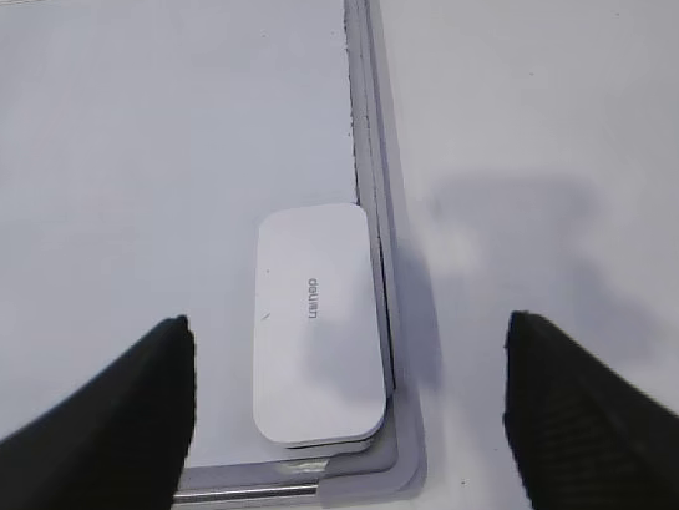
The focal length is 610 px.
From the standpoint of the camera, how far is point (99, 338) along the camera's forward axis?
34.4cm

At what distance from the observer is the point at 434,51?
459 mm

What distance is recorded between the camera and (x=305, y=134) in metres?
0.41

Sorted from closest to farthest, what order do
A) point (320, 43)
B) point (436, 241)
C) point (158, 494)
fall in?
point (158, 494)
point (436, 241)
point (320, 43)

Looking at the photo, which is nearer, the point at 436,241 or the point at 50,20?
the point at 436,241

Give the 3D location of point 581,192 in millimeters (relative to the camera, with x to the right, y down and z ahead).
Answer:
(149, -39, 374)

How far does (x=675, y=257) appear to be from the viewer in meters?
0.34

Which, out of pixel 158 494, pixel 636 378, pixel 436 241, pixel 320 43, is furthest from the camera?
pixel 320 43

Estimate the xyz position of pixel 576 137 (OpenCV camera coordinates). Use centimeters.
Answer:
(15.6, -7.7, 39.9)

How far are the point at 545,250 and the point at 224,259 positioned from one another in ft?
0.62

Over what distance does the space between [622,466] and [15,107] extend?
0.49 m

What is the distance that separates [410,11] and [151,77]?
0.695 ft

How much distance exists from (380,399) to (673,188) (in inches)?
9.09

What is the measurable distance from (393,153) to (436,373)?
0.16 meters

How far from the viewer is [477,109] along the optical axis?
0.42 metres

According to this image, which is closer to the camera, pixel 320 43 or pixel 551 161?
pixel 551 161

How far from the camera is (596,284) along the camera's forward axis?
33.9cm

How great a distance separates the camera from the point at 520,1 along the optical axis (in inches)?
19.03

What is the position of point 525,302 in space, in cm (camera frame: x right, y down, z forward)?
(10.3, 2.6, 33.8)

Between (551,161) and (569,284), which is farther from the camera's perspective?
(551,161)

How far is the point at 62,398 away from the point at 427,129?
27.4 centimetres

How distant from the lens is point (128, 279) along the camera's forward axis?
0.36 m

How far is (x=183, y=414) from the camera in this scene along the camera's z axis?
115mm
